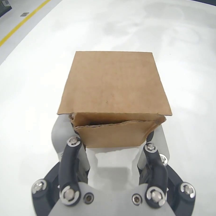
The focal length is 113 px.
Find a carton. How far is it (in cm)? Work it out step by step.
Pixel: (113, 87)
Edge pixels: (61, 99), (167, 99)
Size in the image = 167 - 61 = 106 px
True size ≈ 8.3 cm
Distance = focal length · true size / size in the image = 113 · 8.3 / 106 = 8.8 cm
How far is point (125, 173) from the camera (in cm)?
14.8
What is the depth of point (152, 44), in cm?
24.8
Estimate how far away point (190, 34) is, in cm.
26.0
